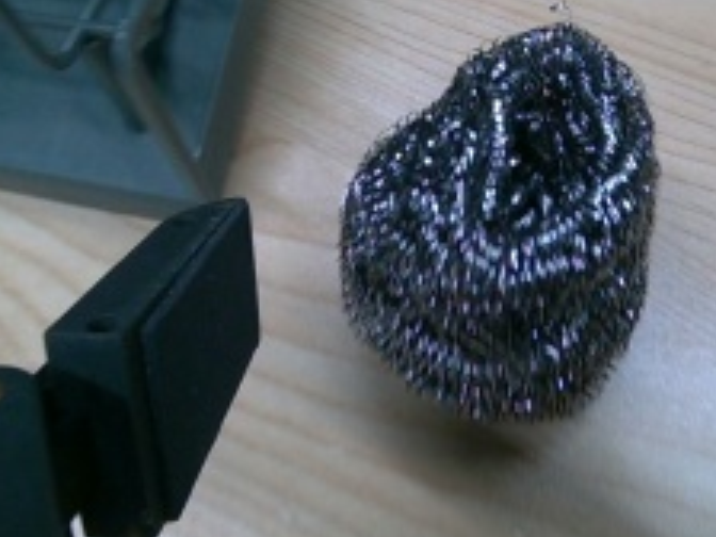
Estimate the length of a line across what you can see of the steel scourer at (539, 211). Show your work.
True size: about 6.2 cm
Edges: (389, 363), (646, 105)
Size in the image = sqrt((646 - 389)^2 + (363 - 105)^2) = 364 px
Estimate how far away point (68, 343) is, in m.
0.065
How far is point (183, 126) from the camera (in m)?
0.150
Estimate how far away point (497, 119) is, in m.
0.113
